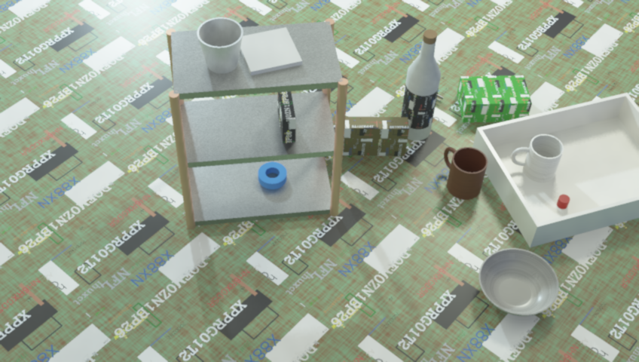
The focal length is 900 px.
For this photo, is the cup at <221, 37> or the point at <477, 105> closer to the camera? Answer in a sentence.
Answer: The cup at <221, 37> is in front.
For this photo, is the tile at <269, 51> or the mug at <540, 157> closer to the camera? Answer in a sentence.
Answer: The tile is in front.
For this photo, is the point at <163, 90> or the point at <250, 127> closer to the camera? Answer in a sentence.
Answer: The point at <250, 127> is in front.
For this photo, is the point at <276, 36> or the point at <233, 180> closer to the camera? Answer in a sentence.
Answer: The point at <276, 36> is in front.
distance camera the point at <251, 200>
Answer in a sentence.
Answer: It's about 2.0 m away.
the depth at the point at <622, 218>? Tell me briefly.
Answer: Approximately 2.0 m.
